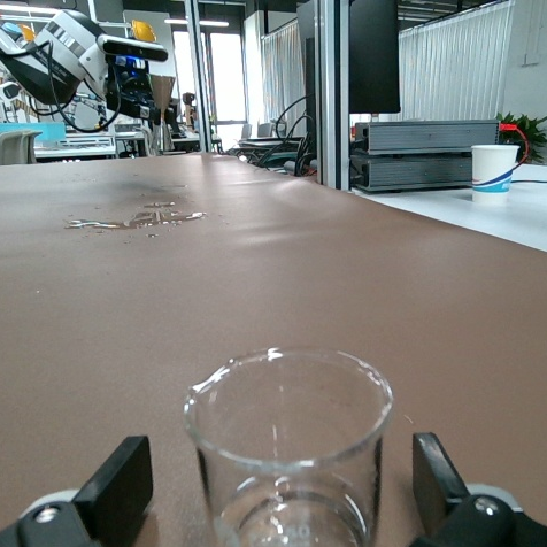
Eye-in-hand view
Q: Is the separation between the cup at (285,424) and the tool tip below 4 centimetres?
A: yes
